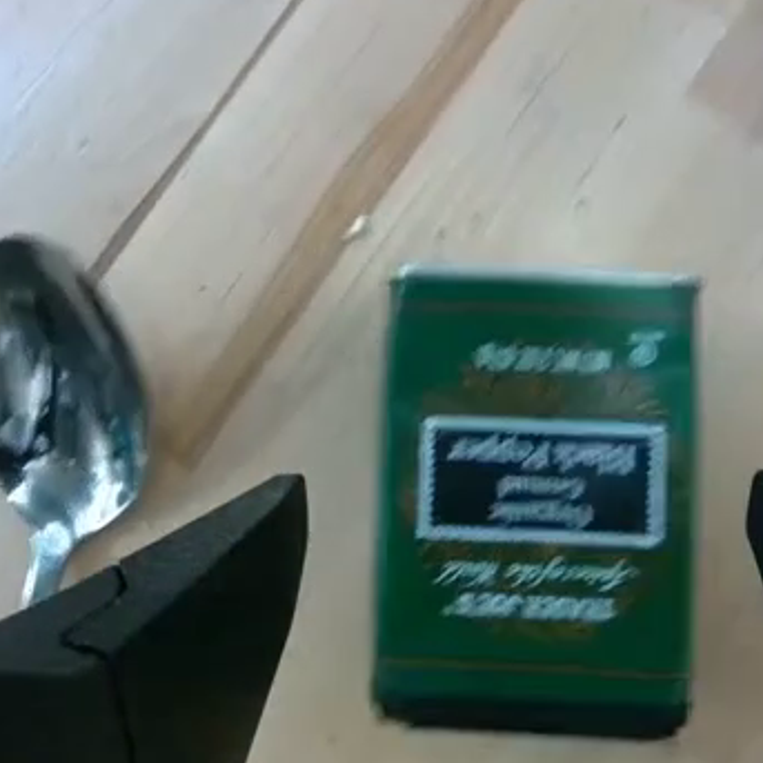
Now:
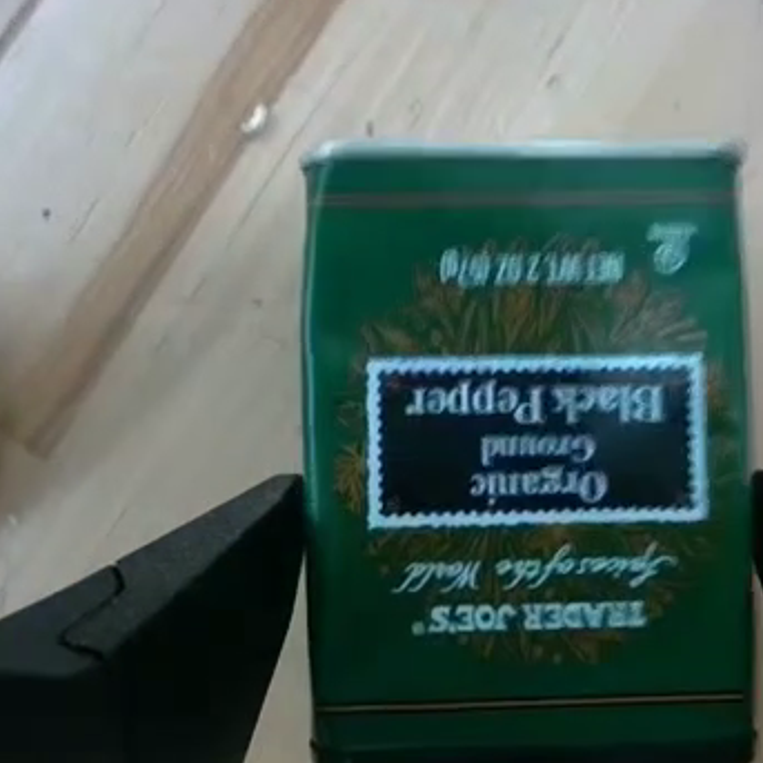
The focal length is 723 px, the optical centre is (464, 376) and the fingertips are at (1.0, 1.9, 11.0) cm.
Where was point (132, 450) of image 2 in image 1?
[256, 464]
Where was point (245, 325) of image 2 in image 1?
[343, 376]
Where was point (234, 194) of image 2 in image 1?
[339, 278]
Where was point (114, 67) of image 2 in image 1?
[253, 186]
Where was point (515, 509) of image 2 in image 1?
[523, 529]
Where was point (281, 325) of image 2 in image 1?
[369, 378]
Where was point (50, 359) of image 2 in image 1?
[200, 394]
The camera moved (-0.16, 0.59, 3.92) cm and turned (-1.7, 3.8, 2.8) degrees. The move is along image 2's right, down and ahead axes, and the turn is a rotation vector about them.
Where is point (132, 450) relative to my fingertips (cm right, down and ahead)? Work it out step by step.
Match in image 1: (256, 464)
Lens distortion: small
With the camera's turn undone = (256, 464) rotated by (1.7, -3.8, -2.8) degrees = (208, 455)
Parallax in x = 208 - 132 = 76 px
Pixels from centre = 208 - 464 = -256 px
Depth = (focal length × move right - pixels from centre × move ahead) / parallax = (723 × (-0.16) - (-256) × 3.92) / 76 = (-115.68 - (-1003.52)) / 76 = 887.84 / 76 = 11.7 cm
Right of the camera = (x - centre x) × depth / focal length = (132 - 464) × 11.7 / 723 = -5.4 cm
Down from the camera = (y - centre y) × depth / focal length = (450 - 376) × 11.7 / 723 = 1.2 cm
From the fingertips = (right, down, depth) - fingertips = (-5.4, 1.2, 11.7) - (1.0, 1.9, 11.0) = (-6.4, -0.7, 0.7) cm
Between the fingers? no
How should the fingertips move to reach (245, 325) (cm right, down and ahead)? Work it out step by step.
Match in image 1: (343, 376)
Lens distortion: small
With the camera's turn undone = (343, 376) rotated by (1.7, -3.8, -2.8) degrees = (293, 362)
Parallax in x = 293 - 245 = 48 px
Pixels from centre = 293 - 464 = -171 px
Depth = (focal length × move right - pixels from centre × move ahead) / parallax = (723 × (-0.16) - (-171) × 3.92) / 48 = (-115.68 - (-670.32)) / 48 = 554.64 / 48 = 11.6 cm
Right of the camera = (x - centre x) × depth / focal length = (245 - 464) × 11.6 / 723 = -3.5 cm
Down from the camera = (y - centre y) × depth / focal length = (325 - 376) × 11.6 / 723 = -0.8 cm
From the fingertips = (right, down, depth) - fingertips = (-3.5, -0.8, 11.6) - (1.0, 1.9, 11.0) = (-4.5, -2.7, 0.6) cm
Between the fingers? no
